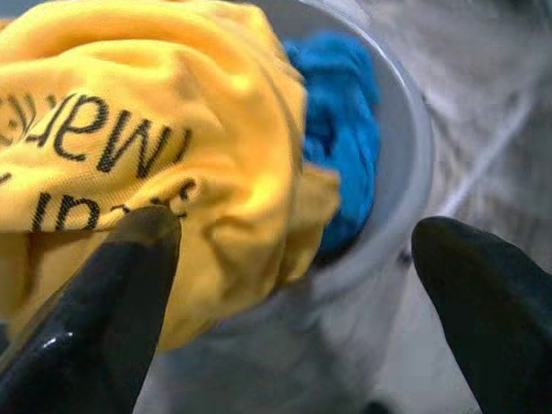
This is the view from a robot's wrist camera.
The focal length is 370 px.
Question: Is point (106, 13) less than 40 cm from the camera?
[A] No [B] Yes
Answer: [B] Yes

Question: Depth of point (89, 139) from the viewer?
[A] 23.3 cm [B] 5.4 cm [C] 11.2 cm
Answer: [C] 11.2 cm

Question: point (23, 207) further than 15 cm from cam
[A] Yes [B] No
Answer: [B] No

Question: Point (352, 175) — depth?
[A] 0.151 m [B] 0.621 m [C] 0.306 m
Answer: [C] 0.306 m

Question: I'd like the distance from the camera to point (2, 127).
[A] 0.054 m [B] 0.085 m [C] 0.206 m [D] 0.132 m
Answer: [D] 0.132 m

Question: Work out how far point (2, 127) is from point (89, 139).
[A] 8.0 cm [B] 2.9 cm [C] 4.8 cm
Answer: [C] 4.8 cm

